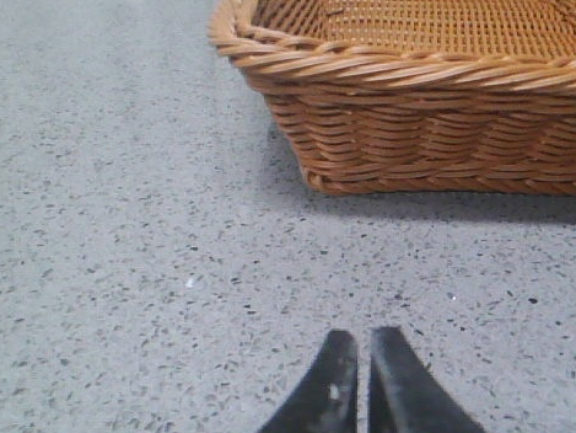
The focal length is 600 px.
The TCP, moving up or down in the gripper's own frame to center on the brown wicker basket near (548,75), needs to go 0.051m up.
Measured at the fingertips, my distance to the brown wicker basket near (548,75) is 0.118m.
